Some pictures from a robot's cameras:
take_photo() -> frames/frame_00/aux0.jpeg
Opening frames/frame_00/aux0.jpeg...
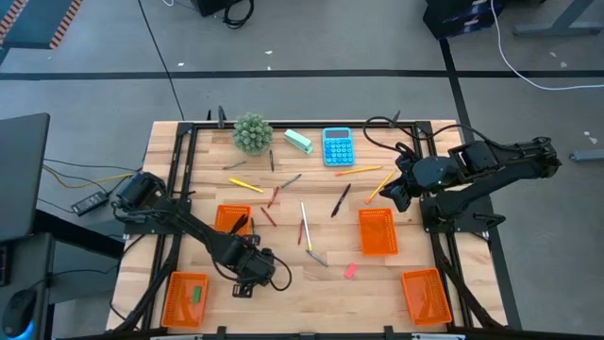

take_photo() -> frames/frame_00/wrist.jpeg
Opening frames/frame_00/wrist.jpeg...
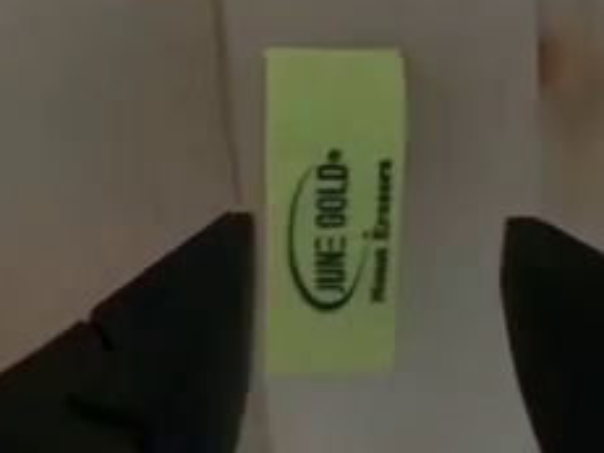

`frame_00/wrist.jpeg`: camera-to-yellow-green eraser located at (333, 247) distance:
13 centimetres.
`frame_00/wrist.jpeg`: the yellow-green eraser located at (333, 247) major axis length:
5 centimetres.
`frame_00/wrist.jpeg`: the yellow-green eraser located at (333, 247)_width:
2 centimetres.
